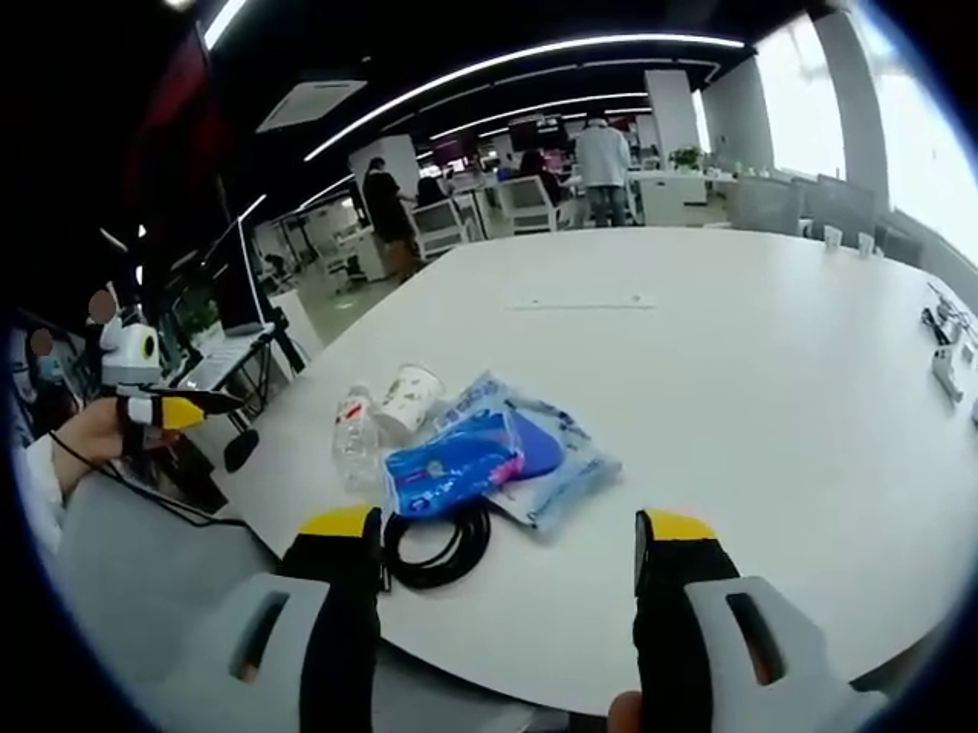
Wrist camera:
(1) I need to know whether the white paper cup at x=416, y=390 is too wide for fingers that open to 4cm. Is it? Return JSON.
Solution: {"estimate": true}
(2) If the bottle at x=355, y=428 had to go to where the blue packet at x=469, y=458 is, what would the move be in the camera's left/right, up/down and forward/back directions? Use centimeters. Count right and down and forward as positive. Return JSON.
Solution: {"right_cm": 15.2, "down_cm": 1.6, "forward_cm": -5.6}
